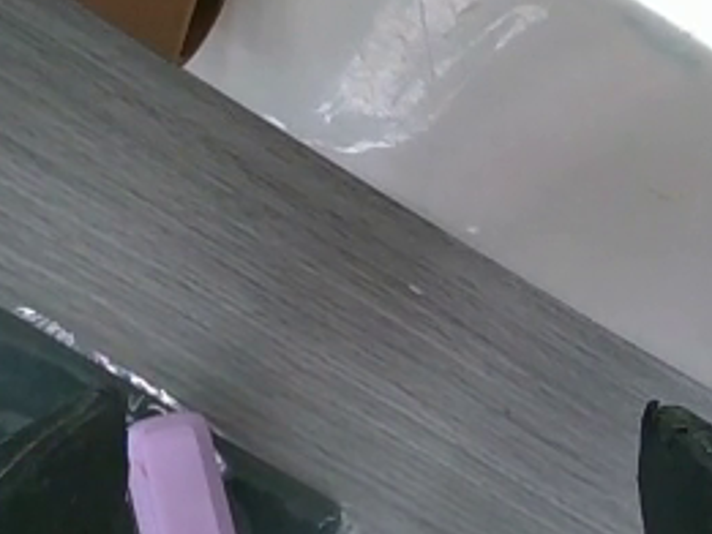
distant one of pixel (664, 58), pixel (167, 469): Pixel (167, 469)
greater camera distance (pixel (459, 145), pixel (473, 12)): Pixel (459, 145)
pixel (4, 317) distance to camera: 29.5 cm
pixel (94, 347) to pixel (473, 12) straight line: 21.2 cm
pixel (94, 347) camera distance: 30.0 cm
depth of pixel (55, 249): 30.5 cm
